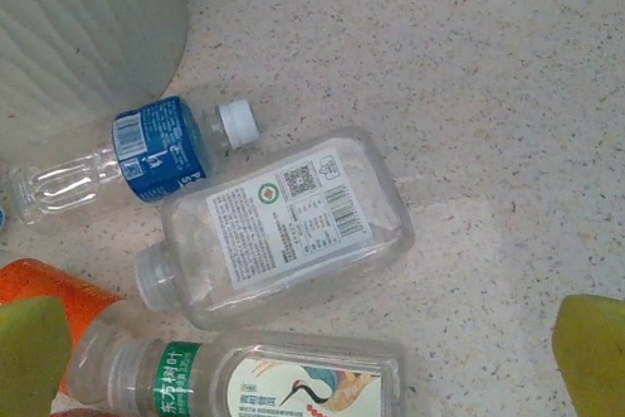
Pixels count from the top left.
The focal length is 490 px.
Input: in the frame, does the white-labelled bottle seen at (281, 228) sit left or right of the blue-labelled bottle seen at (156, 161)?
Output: right
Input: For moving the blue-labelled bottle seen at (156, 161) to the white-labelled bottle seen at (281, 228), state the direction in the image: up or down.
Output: down
